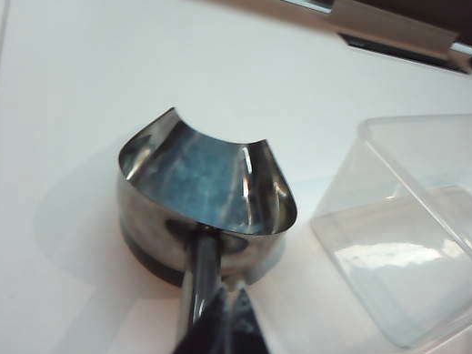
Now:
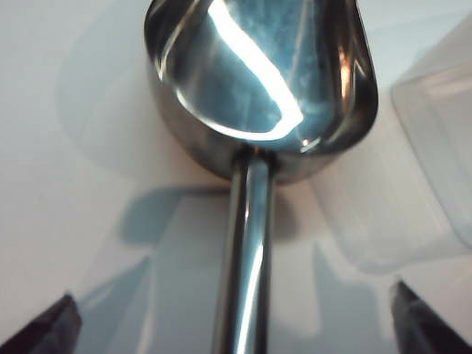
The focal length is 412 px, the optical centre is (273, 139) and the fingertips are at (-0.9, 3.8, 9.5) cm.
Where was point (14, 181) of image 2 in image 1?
out of view
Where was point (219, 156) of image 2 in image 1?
[174, 245]
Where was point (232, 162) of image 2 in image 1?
[185, 246]
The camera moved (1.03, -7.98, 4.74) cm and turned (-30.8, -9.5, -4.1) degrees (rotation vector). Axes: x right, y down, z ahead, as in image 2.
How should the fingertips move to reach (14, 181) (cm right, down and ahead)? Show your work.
Same point in image 1: out of view, so can't triangulate
Depth: about 19.2 cm
Right of the camera = (x - centre x) * depth / focal length = (14 - 273) * 19.2 / 412 = -12.1 cm
Down from the camera = (y - centre y) * depth / focal length = (181 - 139) * 19.2 / 412 = 2.0 cm
From the fingertips = (right, down, depth) - fingertips = (-12.1, 2.0, 19.2) - (-0.9, 3.8, 9.5) = (-11.2, -1.8, 9.7) cm
Would closing now pinch that exact spot? no
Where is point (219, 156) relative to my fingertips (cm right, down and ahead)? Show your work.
Same point in image 1: (174, 245)
Lens distortion: small
With the camera's turn undone = (174, 245) rotated by (30.8, 9.5, 4.1) degrees = (246, 13)
Shift in y = 13 - 156 = -143 px
Pixels from centre = 13 - 139 = -126 px
Depth = (focal length * move down - pixels from centre * move ahead) / shift = (412 * (-7.98) - (-126) * 4.74) / (-143) = (-3287.76 - (-597.24)) / (-143) = -2690.52 / (-143) = 18.8 cm
Right of the camera = (x - centre x) * depth / focal length = (219 - 273) * 18.8 / 412 = -2.5 cm
Down from the camera = (y - centre y) * depth / focal length = (156 - 139) * 18.8 / 412 = 0.8 cm
From the fingertips = (right, down, depth) - fingertips = (-2.5, 0.8, 18.8) - (-0.9, 3.8, 9.5) = (-1.6, -3.0, 9.3) cm
Would closing now pinch that exact spot? no
